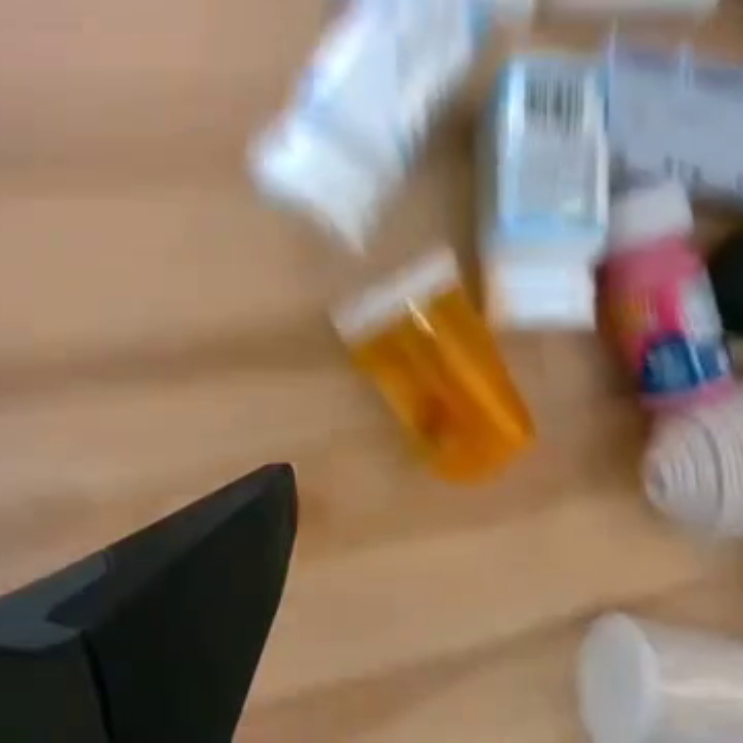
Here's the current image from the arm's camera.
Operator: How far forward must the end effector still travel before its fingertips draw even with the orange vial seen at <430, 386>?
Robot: about 10.5 centimetres
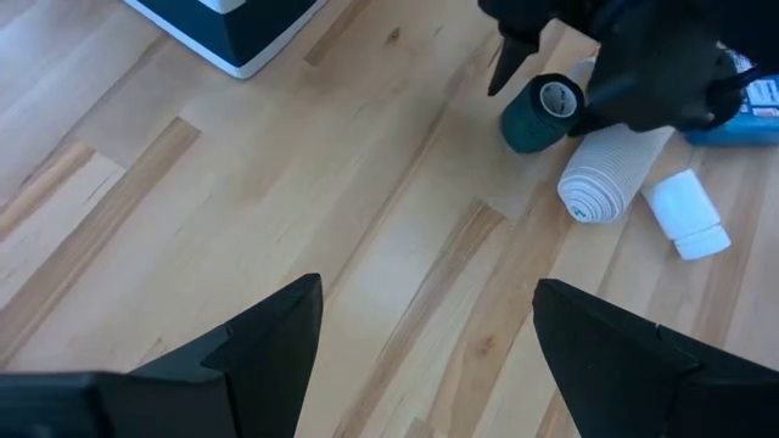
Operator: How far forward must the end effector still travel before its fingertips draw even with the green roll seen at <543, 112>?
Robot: about 21.2 centimetres
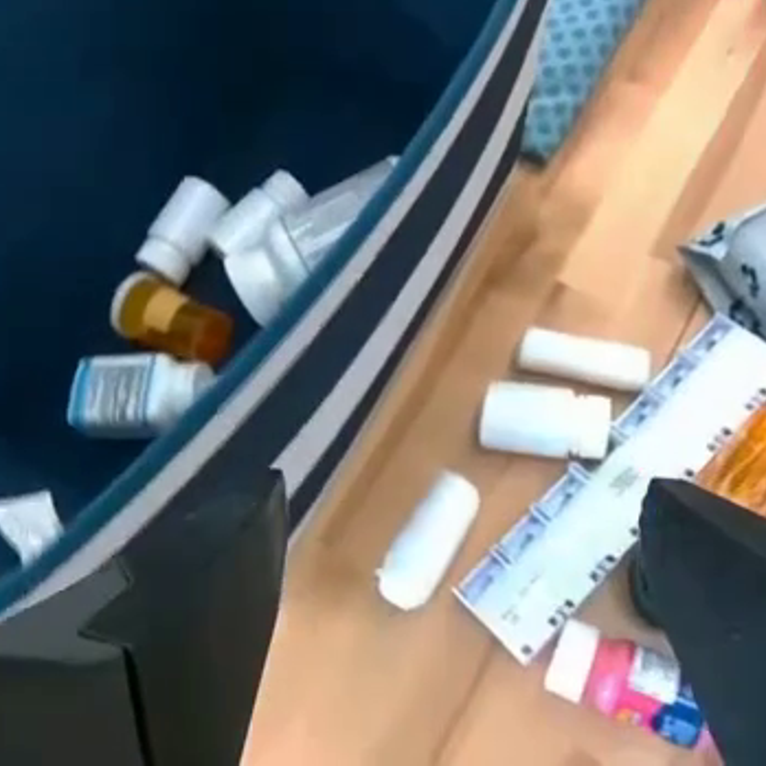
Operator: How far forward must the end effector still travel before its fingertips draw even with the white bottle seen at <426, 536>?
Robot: about 25.2 centimetres
